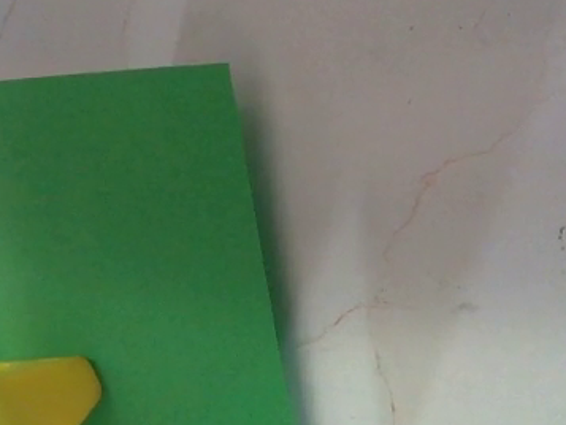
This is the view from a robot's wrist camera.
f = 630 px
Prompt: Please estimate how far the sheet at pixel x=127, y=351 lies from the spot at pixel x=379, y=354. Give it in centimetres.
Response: 8.2 cm

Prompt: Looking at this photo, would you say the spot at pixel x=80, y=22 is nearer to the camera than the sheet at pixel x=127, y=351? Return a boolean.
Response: false

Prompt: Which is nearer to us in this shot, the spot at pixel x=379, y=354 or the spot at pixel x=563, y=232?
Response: the spot at pixel x=563, y=232

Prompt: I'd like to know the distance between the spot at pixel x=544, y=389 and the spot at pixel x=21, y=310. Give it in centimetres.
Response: 15.6 cm

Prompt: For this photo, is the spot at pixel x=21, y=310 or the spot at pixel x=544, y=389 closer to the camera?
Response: the spot at pixel x=544, y=389

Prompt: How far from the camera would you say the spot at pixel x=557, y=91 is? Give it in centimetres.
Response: 15.8 cm

